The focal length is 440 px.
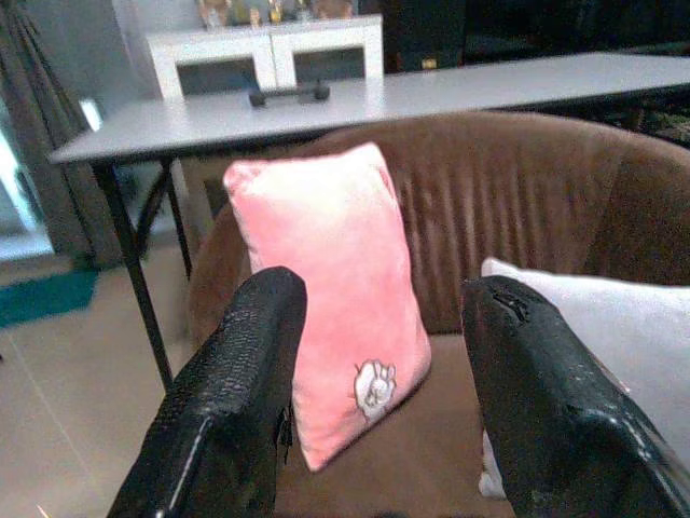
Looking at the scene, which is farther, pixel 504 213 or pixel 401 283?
pixel 504 213

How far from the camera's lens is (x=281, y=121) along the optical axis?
89.0cm

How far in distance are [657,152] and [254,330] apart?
2.695 feet

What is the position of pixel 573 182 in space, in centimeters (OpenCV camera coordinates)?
(36.7, -12.6, 72.0)

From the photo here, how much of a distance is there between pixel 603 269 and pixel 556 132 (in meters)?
0.244

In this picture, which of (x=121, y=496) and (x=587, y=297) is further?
(x=587, y=297)

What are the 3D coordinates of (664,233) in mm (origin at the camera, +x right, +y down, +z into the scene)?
(459, -38, 638)

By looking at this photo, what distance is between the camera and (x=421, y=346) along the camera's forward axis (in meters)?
0.651

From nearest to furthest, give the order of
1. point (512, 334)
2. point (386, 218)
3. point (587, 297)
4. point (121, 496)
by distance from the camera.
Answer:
point (121, 496) < point (512, 334) < point (587, 297) < point (386, 218)

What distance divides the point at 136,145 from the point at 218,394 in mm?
881

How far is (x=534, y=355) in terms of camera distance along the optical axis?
68 mm

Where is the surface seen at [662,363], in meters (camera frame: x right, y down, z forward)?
(0.327, 0.108, 0.458)

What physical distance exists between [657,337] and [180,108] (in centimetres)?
109.7

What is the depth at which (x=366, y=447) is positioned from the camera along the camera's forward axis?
58.4 centimetres

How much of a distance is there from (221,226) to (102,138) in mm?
438

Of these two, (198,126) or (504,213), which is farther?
(198,126)

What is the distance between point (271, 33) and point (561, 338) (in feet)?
4.755

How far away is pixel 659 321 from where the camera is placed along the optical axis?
1.561ft

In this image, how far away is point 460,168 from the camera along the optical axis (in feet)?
2.457

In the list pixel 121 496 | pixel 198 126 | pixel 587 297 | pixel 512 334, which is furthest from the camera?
pixel 198 126

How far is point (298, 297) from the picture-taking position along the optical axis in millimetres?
87

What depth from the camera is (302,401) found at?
0.557 metres

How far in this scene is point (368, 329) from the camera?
0.571 metres
